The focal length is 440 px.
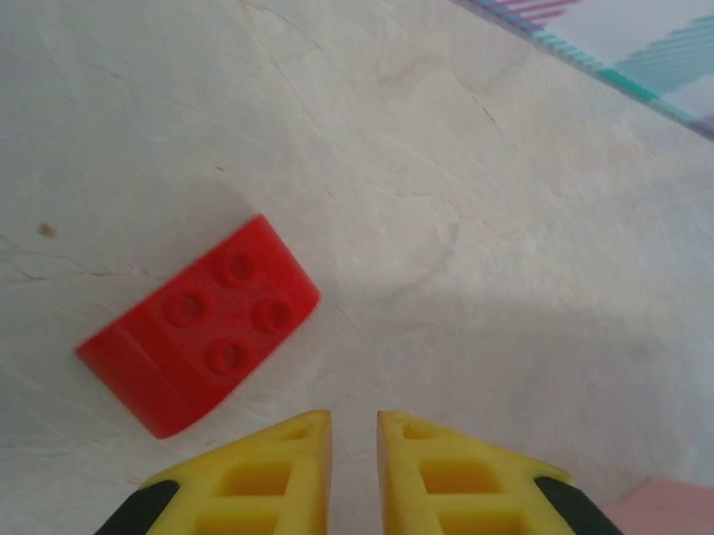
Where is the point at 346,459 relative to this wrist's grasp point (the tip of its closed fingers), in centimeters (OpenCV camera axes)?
(-0.2, 2.9, 5.5)

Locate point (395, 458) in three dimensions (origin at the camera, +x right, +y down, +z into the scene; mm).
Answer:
(7, 30, 69)

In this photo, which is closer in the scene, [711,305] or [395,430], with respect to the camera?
[395,430]

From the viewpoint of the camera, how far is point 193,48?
0.455 ft

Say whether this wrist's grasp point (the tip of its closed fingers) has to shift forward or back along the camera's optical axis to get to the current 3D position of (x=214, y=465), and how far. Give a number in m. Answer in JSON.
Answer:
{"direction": "back", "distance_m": 0.025}

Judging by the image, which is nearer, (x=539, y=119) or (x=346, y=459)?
(x=346, y=459)

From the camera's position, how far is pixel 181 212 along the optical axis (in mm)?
129

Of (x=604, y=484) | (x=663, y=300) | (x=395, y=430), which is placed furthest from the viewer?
(x=663, y=300)

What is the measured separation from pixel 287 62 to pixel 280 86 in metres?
0.01

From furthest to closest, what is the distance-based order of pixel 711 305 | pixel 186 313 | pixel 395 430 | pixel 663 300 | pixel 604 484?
pixel 711 305
pixel 663 300
pixel 604 484
pixel 186 313
pixel 395 430

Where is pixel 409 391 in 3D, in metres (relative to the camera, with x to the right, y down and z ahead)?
(0.023, 0.047, 0.167)

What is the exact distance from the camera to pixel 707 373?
32.7cm

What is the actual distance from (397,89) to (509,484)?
0.17 m

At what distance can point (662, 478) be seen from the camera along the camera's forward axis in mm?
266

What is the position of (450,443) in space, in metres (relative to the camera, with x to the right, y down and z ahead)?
(0.017, 0.030, 0.074)

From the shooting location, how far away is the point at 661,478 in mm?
265

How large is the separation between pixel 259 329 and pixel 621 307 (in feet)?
0.80

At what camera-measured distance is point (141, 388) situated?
10.7 cm

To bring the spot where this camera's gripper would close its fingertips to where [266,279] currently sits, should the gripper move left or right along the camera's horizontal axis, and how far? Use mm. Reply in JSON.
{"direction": "left", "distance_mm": 24}

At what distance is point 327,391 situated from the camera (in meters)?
0.15

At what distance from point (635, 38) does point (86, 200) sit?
1.174 feet

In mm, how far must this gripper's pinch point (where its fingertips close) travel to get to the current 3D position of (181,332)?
49

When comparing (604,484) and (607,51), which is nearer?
(604,484)

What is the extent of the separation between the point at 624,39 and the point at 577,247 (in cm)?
16.9

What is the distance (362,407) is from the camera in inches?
6.06

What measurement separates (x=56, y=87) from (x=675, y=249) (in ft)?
1.28

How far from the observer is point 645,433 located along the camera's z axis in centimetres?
26.3
